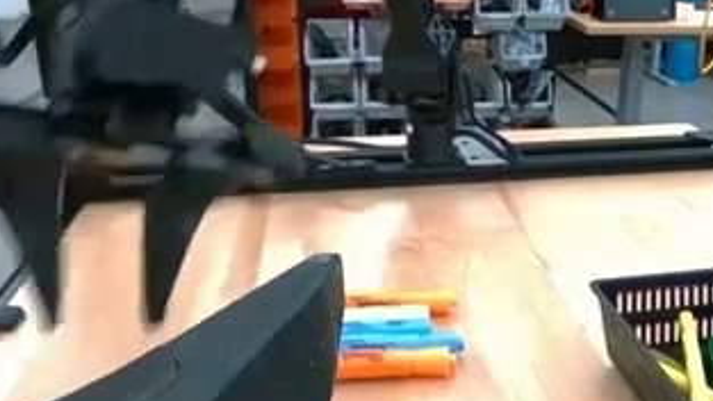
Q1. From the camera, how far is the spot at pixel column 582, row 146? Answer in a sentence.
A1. From where the picture was taken, the spot at pixel column 582, row 146 is about 84.3 cm away.

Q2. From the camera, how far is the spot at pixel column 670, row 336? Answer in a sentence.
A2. From where the picture was taken, the spot at pixel column 670, row 336 is about 47.6 cm away.

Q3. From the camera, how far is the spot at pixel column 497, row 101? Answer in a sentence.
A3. From where the picture was taken, the spot at pixel column 497, row 101 is about 240.0 cm away.

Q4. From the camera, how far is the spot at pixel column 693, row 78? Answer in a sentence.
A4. From where the picture was taken, the spot at pixel column 693, row 78 is about 380.1 cm away.

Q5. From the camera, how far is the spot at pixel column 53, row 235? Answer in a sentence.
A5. From where the picture was taken, the spot at pixel column 53, row 235 is about 33.0 cm away.

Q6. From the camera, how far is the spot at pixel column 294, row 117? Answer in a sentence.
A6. From where the picture was taken, the spot at pixel column 294, row 117 is about 274.2 cm away.

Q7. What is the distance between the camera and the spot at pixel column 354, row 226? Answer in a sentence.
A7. The spot at pixel column 354, row 226 sits 70.0 cm from the camera.

